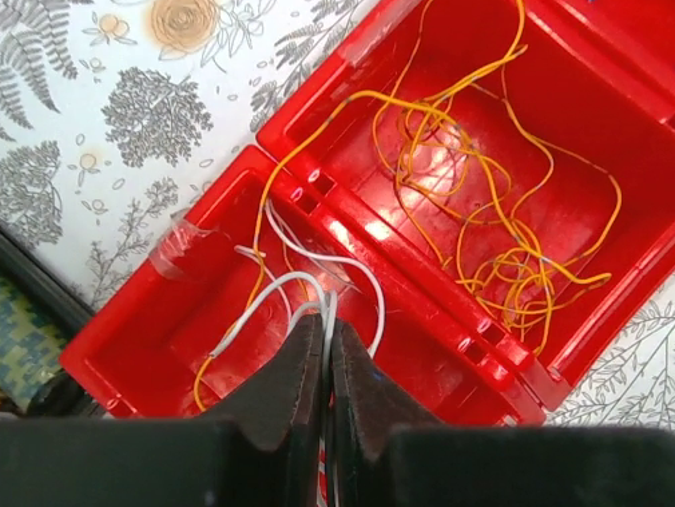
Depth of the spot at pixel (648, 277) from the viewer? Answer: The depth is 23.9 cm.
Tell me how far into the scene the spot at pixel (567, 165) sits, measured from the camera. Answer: Roughly 27.3 cm.
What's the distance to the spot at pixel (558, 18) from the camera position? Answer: It's about 21.3 cm away.
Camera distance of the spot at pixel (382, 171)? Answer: 28.2 cm from the camera.
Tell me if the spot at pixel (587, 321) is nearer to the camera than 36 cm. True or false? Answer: true
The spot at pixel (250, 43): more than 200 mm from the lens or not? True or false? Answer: true
